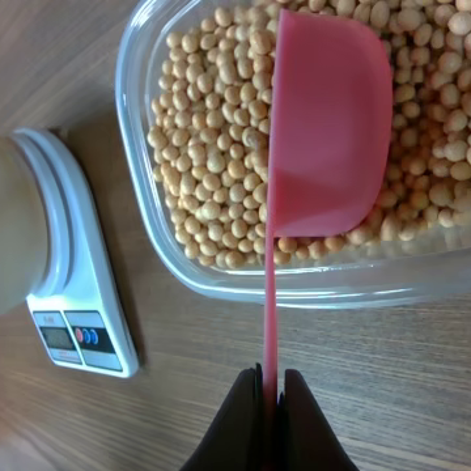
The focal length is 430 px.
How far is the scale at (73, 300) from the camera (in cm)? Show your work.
Physical span ~ 21.4 cm
Edge pixels: (25, 128), (94, 371)
Span in the image = sqrt((94 - 25)**2 + (371 - 128)**2) = 253 px
Depth = focal length * physical span / span in the image = 430 * 21.4 / 253 = 36.4 cm
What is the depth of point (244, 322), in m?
0.261
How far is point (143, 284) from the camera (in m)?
0.323
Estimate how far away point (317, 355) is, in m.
0.230
